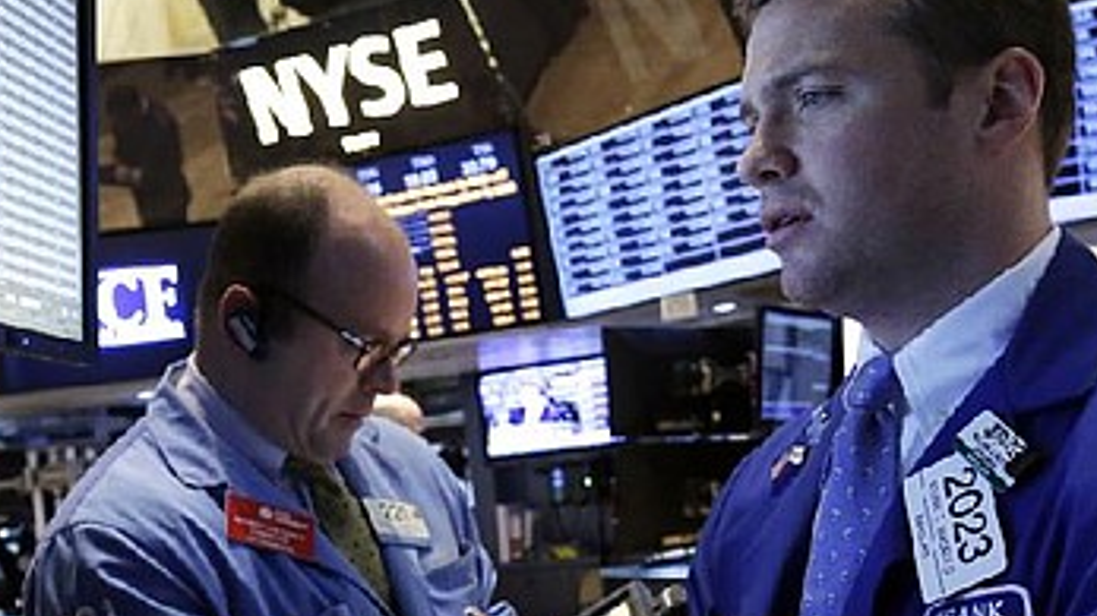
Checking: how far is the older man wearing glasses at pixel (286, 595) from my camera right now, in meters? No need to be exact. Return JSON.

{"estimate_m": 2.2}

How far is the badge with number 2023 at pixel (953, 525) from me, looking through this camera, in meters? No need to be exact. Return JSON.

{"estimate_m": 1.6}

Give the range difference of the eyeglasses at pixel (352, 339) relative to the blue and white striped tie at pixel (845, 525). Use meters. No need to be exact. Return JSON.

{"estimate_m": 0.6}

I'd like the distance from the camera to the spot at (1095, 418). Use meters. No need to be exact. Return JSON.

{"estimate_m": 1.6}

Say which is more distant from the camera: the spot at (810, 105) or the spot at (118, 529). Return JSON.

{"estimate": "spot at (118, 529)"}

